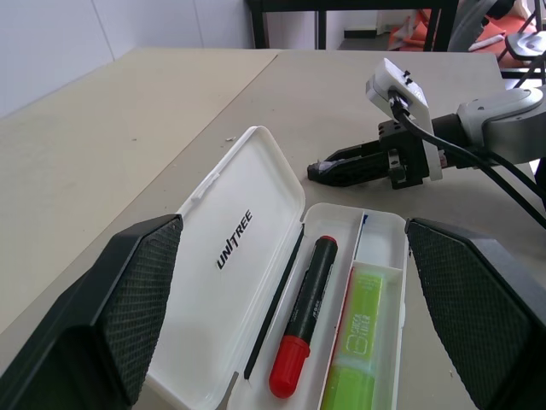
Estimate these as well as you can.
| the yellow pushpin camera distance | Not in frame |
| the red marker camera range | 22cm |
